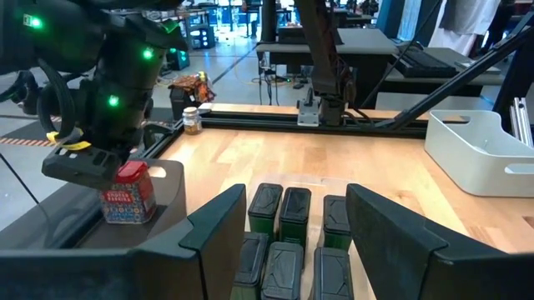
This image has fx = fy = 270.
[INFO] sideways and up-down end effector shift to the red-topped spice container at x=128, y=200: Left by 21 cm, then down by 14 cm
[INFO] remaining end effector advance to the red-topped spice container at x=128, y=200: 23 cm
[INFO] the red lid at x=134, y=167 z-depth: 38 cm
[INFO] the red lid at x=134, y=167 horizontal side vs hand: Left
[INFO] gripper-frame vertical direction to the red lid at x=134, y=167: Down
